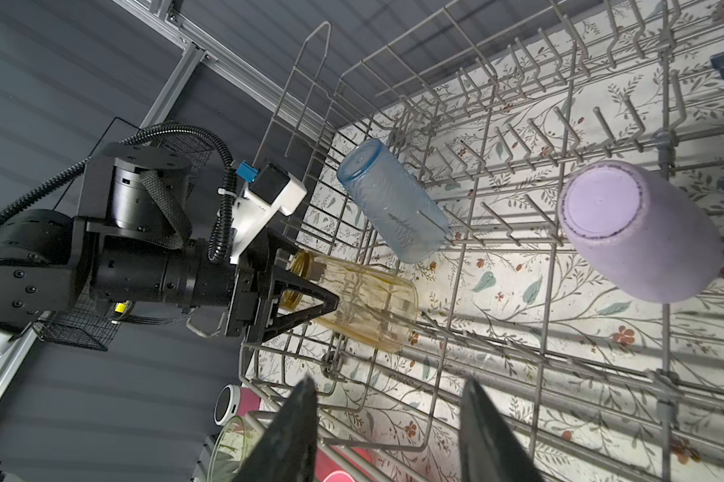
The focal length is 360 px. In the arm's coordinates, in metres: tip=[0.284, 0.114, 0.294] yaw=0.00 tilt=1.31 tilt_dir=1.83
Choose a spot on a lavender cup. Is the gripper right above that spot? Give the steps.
Lavender cup: at (640, 232)
Spot straight below the gripper: (657, 477)
Error right in the image ≈ 0.064 m, after correcting for the viewing angle (in raw pixels, the point is left of the landing spot)
Error up in the image ≈ 0.090 m
Image right, in the arm's axes = (cos(yaw), sin(yaw)) = (cos(0.00), sin(0.00)) = (1.000, 0.000)
Image up, in the arm's axes = (-sin(yaw), cos(yaw)) = (0.000, 1.000)
Move = error right × image right + error up × image up = 0.064 × (1.000, 0.000) + 0.090 × (0.000, 1.000) = (0.064, 0.090) m
New position = tip + move = (0.284, 0.114) + (0.064, 0.090) = (0.348, 0.204) m
Distance to move = √(0.064² + 0.090²) = 0.110 m
Lined up (within 0.02 m)? 0.110 ≥ 0.02, so no
